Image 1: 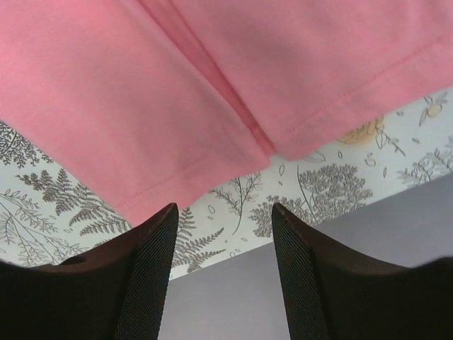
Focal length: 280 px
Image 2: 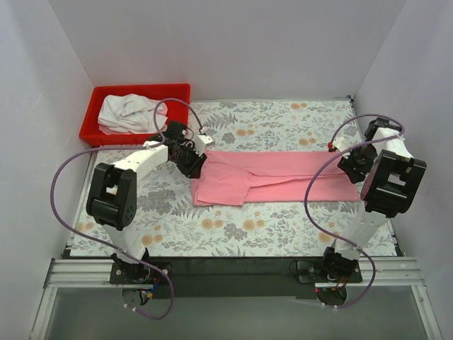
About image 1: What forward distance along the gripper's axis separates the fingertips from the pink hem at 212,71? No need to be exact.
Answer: 5 centimeters.
